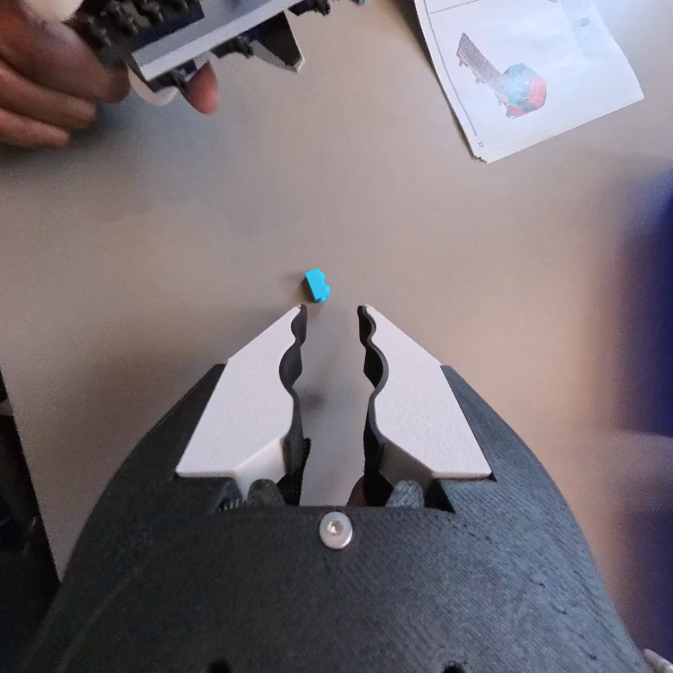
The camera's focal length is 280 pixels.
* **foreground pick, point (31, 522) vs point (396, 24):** point (31, 522)
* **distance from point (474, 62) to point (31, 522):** 14.4 inches
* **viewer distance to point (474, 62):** 7.2 inches
